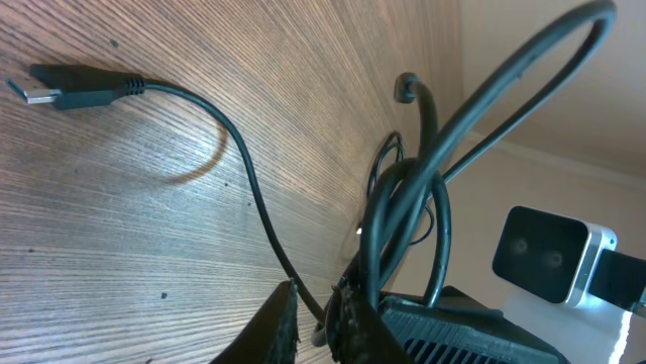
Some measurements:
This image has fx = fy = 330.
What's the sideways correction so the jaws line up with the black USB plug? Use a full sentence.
To be in line with the black USB plug, the fingertips should slide 10.8 centimetres to the left.
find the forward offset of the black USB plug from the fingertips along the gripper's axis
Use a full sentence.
The gripper's remaining advance to be level with the black USB plug is 7.6 centimetres.
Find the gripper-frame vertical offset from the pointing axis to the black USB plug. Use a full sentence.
For the arm to point straight at the black USB plug, its up/down shift in the gripper's own frame is 4.8 centimetres up.
